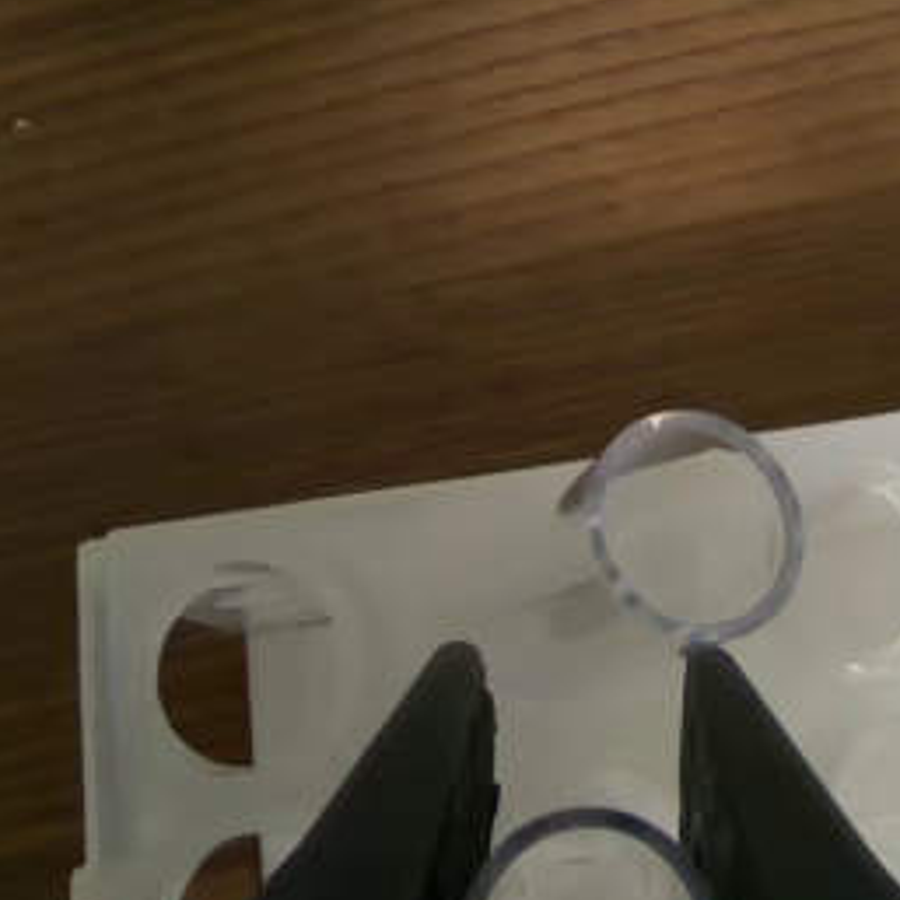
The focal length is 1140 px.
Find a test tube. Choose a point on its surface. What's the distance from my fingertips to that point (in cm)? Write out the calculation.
Where the fingertips would meet: at (584, 717), depth: about 9.6 cm
Test tube: at (670, 544), depth: about 11.1 cm
Forward = object depth - fingertip depth = 11.1 - 9.6 = 1.5 cm
Right of the fingertips: about 0.8 cm
Down from the fingertips: about -1.2 cm
Straight-line distance = sqrt(forward^2 + right^2 + down^2) = sqrt(1.5^2 + 0.8^2 + (-1.2)^2) = 2.1 cm
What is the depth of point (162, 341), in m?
0.208
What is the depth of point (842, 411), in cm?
21.5
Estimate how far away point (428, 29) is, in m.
0.235
